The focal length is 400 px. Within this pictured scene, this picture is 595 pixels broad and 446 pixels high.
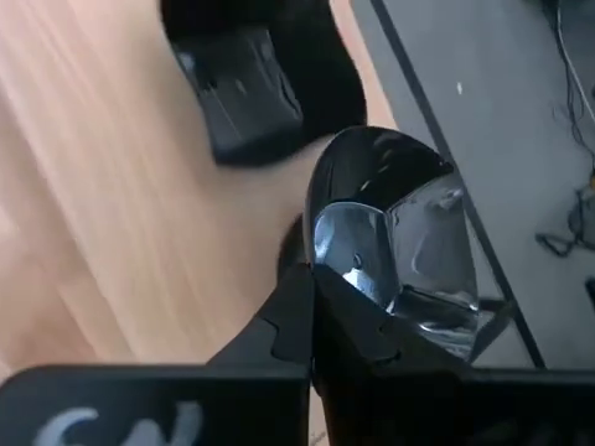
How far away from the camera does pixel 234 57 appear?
0.643ft

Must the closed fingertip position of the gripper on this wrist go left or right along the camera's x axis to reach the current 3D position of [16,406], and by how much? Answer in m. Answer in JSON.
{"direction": "left", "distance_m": 0.029}

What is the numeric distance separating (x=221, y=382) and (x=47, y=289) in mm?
301

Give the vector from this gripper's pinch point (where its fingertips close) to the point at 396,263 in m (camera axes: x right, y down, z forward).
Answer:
(0.029, -0.005, 0.028)

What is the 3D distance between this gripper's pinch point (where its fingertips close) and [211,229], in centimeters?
10.0

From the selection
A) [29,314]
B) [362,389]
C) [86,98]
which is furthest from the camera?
[29,314]

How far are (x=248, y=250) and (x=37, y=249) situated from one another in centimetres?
17.6

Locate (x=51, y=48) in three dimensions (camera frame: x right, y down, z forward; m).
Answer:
(-0.106, -0.075, 0.167)

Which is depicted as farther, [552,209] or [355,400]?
[552,209]

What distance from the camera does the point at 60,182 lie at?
0.17 m

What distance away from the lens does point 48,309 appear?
0.912 ft

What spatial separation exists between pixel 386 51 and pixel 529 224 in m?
1.06

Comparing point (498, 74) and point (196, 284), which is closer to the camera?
point (196, 284)

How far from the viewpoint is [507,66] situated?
1.89m

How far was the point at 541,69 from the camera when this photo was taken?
202.8 centimetres

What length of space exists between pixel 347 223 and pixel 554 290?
7.302 ft

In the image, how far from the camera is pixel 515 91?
191.1 centimetres

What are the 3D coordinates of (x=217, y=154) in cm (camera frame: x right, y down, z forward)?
(-4.0, -3.4, 19.7)

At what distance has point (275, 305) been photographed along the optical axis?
3.13 inches

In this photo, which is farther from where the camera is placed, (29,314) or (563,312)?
(563,312)

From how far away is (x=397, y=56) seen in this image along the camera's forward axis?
1.53m

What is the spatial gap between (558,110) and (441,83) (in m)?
0.86

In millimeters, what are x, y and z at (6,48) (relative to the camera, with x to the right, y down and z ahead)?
(-120, -72, 159)

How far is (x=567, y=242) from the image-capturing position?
2066 mm

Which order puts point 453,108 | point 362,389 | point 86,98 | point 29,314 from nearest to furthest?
point 362,389
point 86,98
point 29,314
point 453,108

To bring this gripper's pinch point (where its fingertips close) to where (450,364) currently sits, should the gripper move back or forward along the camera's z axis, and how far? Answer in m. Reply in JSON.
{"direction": "back", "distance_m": 0.049}

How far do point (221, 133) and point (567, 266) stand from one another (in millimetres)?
2317
